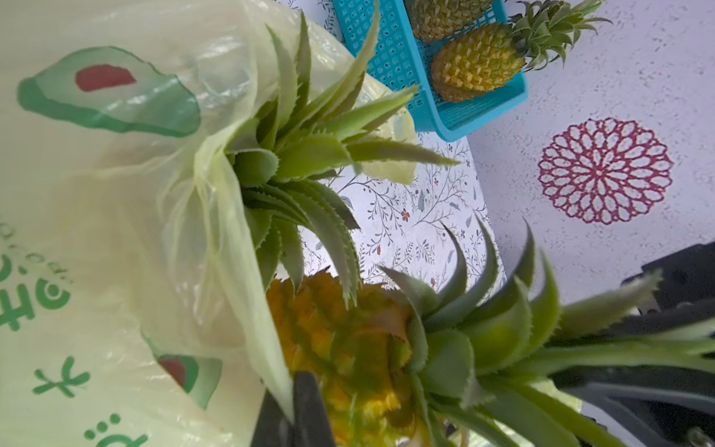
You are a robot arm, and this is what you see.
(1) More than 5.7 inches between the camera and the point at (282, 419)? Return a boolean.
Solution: False
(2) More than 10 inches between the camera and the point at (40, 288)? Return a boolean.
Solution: False
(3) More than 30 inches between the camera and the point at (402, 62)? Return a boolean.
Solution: False
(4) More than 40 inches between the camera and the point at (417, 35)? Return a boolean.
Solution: False
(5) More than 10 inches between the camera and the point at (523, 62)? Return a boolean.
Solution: True
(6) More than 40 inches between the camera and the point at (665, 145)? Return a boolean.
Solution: False
